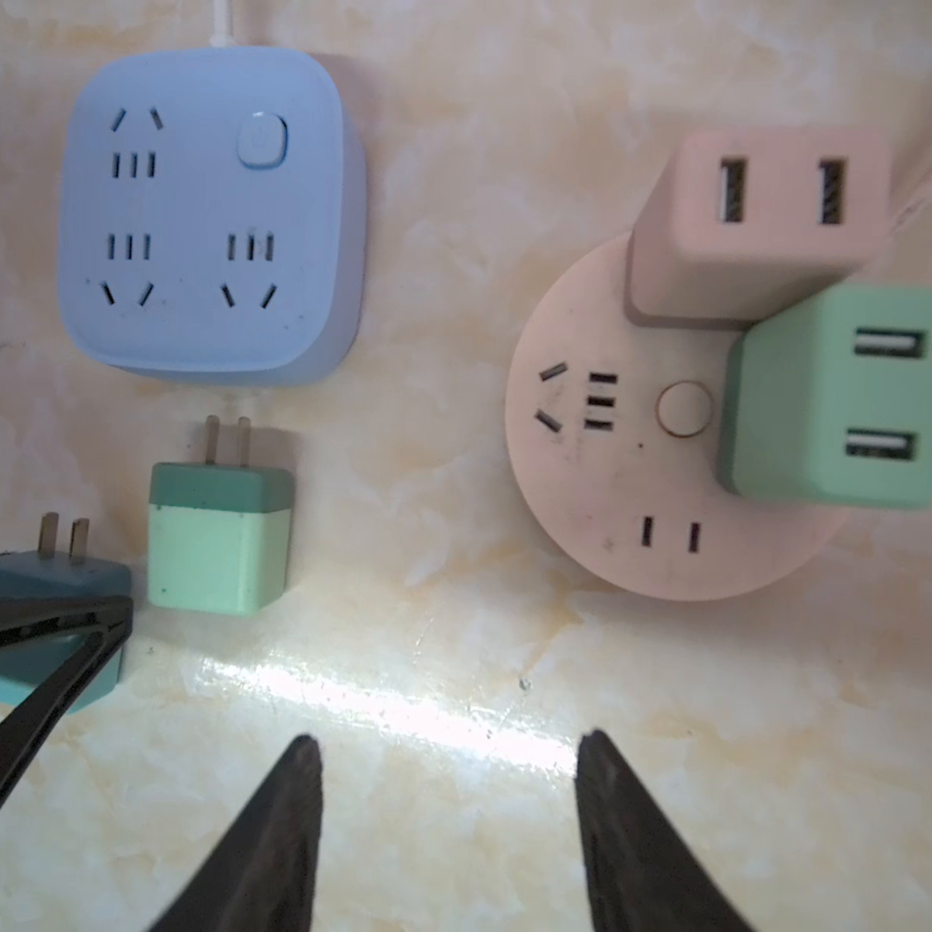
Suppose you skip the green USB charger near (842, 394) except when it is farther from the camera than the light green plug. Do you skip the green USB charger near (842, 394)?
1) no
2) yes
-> 2)
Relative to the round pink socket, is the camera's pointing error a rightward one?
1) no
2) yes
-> 1)
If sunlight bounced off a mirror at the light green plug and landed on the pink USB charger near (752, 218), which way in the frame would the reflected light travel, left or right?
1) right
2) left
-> 1)
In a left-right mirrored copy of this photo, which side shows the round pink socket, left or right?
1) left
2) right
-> 1)
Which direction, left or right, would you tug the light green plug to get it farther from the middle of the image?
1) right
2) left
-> 2)
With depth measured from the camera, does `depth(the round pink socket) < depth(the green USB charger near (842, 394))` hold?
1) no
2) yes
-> 1)
